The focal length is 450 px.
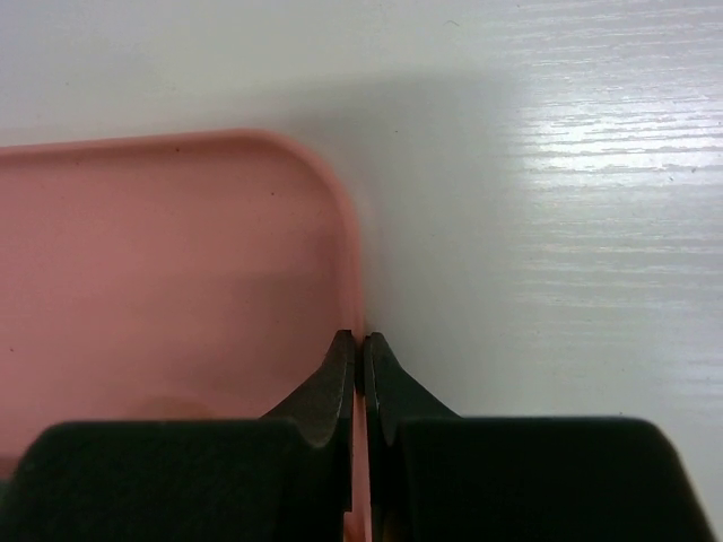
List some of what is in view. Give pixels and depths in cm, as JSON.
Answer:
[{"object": "tray", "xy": [170, 260], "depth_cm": 15.1}]

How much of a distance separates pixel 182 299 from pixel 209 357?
0.073ft

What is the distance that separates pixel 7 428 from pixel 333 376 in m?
0.157

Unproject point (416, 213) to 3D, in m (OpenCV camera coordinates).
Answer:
(0.014, -0.019, 0.137)

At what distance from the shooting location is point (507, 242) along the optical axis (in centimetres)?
13.4

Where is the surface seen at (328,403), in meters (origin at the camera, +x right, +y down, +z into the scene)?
(-0.008, 0.025, 0.086)

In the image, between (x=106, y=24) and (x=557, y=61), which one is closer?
(x=557, y=61)

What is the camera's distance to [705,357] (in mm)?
131

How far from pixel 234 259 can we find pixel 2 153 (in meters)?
0.092

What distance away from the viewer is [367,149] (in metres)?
0.136

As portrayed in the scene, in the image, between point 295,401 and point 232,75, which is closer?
point 295,401

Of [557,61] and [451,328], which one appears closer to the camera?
[557,61]

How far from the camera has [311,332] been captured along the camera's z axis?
0.490ft

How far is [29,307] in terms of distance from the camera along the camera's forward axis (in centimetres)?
16.2

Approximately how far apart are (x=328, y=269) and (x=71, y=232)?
9.3cm

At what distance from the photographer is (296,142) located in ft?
0.455

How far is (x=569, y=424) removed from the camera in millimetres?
34

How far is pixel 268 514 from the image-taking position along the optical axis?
0.030m
